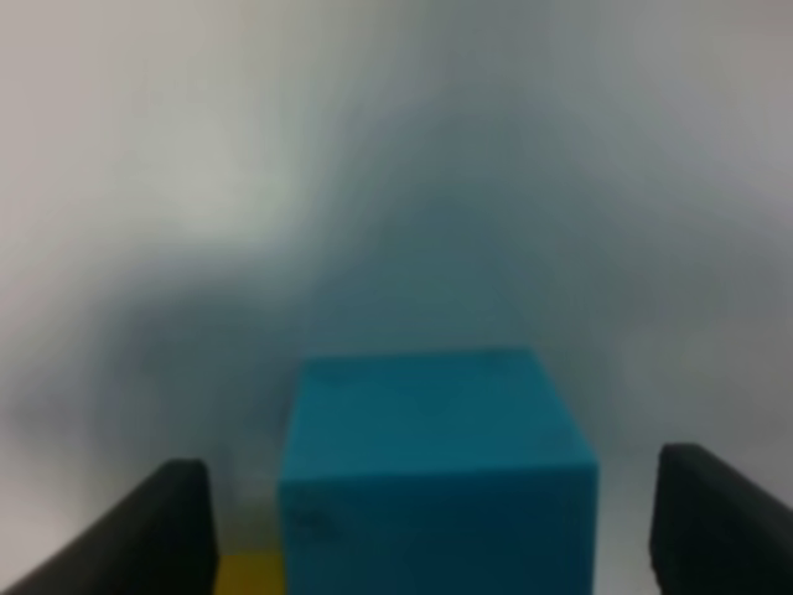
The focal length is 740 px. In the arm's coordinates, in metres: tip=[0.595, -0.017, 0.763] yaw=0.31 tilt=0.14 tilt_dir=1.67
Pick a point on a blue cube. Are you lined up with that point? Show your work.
Blue cube: pixel (439, 474)
Where the gripper would land: (422, 494)
Error right in the picture ≈ 0.000 m
Error up in the picture ≈ 0.014 m
Picture right, in the arm's axes = (cos(yaw), sin(yaw)) = (cos(0.31), sin(0.31)) = (0.952, 0.305)
Picture up, in the arm's axes = (-sin(yaw), cos(yaw)) = (-0.305, 0.952)
Move = error right × picture right + error up × picture up = 0.000 × (0.952, 0.305) + 0.014 × (-0.305, 0.952) = (-0.004, 0.013) m
New position = tip + move = (0.595, -0.017) + (-0.004, 0.013) = (0.591, -0.004) m
Distance to move = √((-0.004)² + 0.013²) = 0.014 m
Lined up (within 0.02 m)? 0.014 < 0.02, so yes
